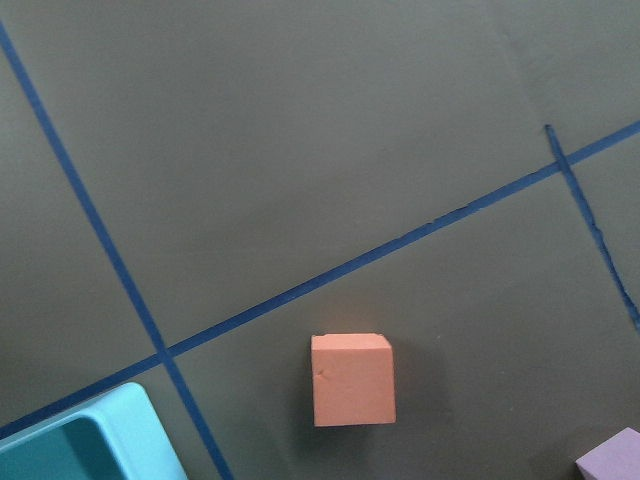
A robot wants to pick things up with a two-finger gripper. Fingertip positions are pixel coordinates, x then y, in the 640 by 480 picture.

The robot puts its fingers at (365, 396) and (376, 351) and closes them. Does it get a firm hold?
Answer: No

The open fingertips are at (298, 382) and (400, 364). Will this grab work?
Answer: Yes

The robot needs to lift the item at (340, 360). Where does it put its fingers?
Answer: [[299, 377], [398, 371]]

